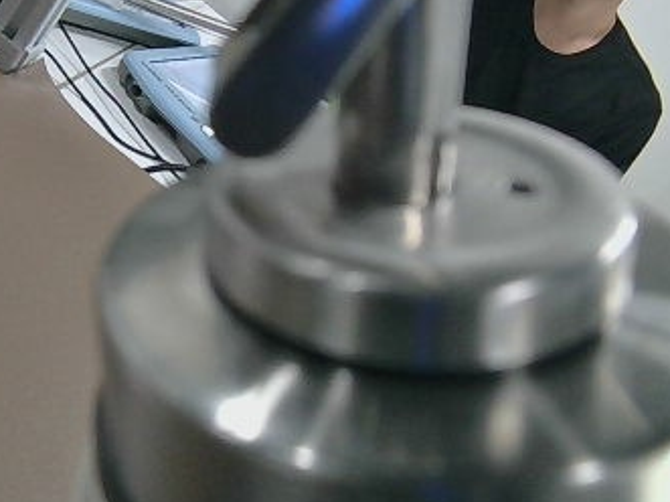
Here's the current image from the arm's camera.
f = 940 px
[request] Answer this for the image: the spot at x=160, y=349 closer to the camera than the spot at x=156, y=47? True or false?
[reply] true
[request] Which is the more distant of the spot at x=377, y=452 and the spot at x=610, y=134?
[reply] spot at x=610, y=134
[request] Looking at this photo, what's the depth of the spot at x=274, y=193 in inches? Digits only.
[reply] 5.6
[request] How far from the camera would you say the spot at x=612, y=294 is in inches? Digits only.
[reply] 5.5
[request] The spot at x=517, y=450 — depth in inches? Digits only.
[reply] 4.9
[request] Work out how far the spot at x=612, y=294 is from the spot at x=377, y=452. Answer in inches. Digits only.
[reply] 1.8
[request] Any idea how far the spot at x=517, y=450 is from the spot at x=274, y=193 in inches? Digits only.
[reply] 2.0
